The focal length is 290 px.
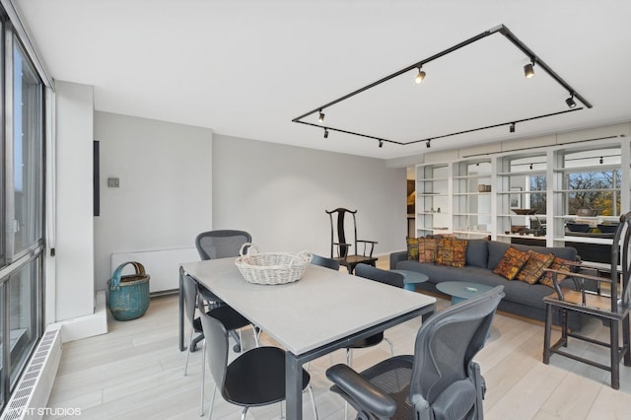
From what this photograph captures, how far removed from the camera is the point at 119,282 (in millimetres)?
3197

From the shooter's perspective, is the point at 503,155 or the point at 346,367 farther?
the point at 503,155

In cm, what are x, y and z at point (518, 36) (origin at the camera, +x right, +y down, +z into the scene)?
(136, -116, 194)

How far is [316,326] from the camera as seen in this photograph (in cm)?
118

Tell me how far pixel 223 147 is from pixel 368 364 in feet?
12.5

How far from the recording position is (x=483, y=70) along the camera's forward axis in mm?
2430

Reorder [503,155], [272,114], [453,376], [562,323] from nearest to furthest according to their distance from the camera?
[453,376]
[562,323]
[272,114]
[503,155]

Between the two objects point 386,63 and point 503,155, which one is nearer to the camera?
point 386,63

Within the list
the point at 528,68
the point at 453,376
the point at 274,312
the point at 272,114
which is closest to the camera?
the point at 453,376

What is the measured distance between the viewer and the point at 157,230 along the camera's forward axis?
3.97 meters

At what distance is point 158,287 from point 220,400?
8.05ft

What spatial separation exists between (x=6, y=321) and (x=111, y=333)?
133 cm

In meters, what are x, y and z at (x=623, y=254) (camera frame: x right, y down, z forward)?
(2.07, 0.30, 1.94)

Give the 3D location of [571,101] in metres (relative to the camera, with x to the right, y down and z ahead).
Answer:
(2.51, -1.07, 2.84)

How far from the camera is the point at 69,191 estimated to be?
2.76 meters

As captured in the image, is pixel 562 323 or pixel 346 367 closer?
pixel 346 367

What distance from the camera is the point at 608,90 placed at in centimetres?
286

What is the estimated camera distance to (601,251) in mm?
4293

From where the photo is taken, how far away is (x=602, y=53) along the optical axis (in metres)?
2.17

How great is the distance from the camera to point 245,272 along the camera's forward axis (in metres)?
1.83

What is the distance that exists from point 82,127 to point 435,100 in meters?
3.59

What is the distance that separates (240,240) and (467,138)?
4152 millimetres

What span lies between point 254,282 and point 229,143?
350 cm
